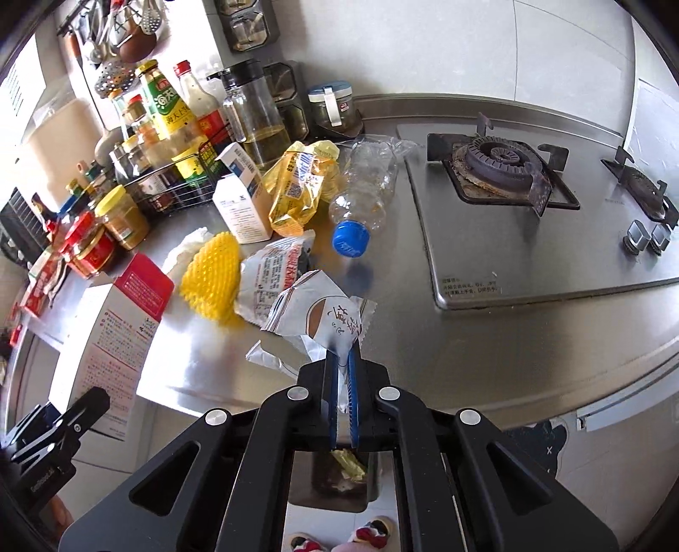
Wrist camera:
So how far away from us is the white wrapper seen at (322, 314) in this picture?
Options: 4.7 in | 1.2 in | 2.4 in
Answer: 4.7 in
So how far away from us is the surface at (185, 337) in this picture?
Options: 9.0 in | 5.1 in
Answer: 9.0 in
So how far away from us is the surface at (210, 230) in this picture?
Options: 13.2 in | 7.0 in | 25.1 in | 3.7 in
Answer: 13.2 in
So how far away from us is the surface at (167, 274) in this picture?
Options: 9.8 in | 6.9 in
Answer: 9.8 in
